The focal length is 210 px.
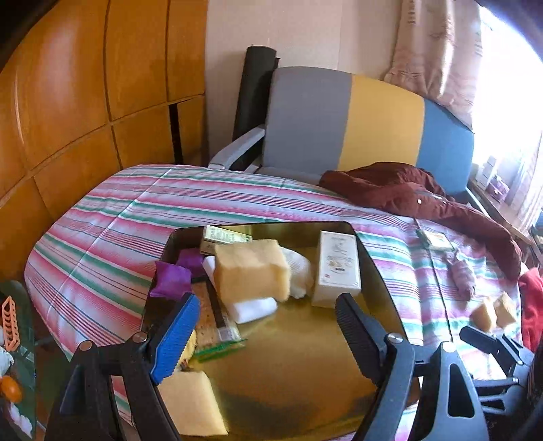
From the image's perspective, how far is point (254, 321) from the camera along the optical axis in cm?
24.8

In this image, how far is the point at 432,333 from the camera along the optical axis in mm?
218

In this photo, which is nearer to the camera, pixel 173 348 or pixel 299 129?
pixel 173 348

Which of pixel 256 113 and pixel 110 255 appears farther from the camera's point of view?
pixel 256 113

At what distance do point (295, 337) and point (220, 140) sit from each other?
55.22 inches

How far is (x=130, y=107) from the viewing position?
0.622 meters

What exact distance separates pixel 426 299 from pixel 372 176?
0.379 metres

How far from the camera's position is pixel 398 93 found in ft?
2.151

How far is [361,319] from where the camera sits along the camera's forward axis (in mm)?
85

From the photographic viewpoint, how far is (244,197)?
0.447 metres

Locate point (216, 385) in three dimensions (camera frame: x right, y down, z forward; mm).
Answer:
(-56, 166, 185)

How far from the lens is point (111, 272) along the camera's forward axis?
0.923 feet

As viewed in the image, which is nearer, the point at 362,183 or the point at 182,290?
the point at 182,290

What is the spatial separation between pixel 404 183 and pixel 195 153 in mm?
1196

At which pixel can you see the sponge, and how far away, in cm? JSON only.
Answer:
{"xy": [251, 273], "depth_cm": 19.5}

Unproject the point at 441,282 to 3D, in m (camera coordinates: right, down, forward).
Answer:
(0.325, 0.084, 0.282)

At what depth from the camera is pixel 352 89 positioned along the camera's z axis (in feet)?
2.374

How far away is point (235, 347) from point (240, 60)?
1.410 meters
